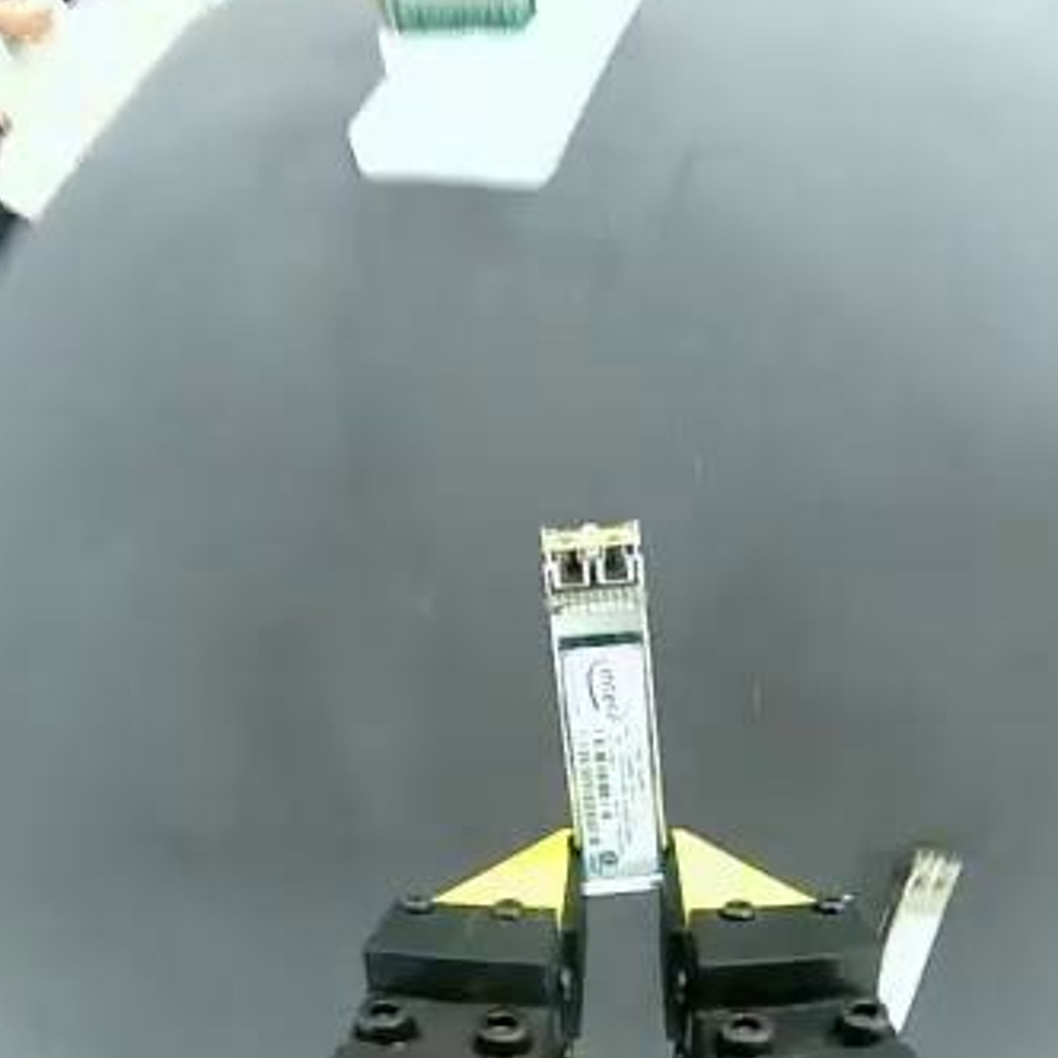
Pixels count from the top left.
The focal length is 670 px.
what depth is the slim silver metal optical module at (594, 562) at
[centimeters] 10.1
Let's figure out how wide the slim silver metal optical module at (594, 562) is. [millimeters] 14
